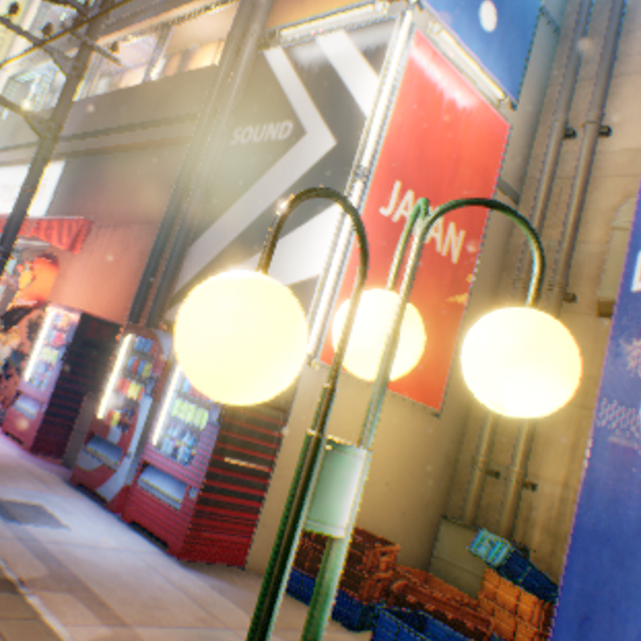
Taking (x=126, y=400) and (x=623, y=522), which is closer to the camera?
(x=623, y=522)

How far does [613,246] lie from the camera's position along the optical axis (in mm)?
9345

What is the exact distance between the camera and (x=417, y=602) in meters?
6.83

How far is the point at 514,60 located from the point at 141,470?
306 inches

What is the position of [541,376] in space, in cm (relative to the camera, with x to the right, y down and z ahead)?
(51, 12, 169)

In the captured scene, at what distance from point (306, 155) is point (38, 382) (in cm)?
532

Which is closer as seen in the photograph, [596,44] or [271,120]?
[271,120]

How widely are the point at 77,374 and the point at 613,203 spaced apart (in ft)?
25.9

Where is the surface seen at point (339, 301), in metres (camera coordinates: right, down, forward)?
(0.17, -0.25, 7.64)

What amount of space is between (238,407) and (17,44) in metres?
17.5

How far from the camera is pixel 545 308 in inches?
370

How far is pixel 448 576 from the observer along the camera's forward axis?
9.17 m

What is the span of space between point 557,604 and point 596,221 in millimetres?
6309

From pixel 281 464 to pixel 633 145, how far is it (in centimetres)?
665

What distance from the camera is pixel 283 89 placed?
29.1 ft

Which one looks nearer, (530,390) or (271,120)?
(530,390)

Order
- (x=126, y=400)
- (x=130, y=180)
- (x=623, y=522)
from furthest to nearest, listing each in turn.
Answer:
(x=130, y=180) > (x=126, y=400) > (x=623, y=522)

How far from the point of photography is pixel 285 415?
7.36 meters

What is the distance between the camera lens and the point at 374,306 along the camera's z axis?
6.61ft

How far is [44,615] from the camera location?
4.28m

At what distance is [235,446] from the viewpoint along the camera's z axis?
689 centimetres

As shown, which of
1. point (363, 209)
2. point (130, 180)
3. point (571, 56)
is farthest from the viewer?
point (130, 180)

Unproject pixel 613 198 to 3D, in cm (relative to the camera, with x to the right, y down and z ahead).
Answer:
(399, -176, 962)
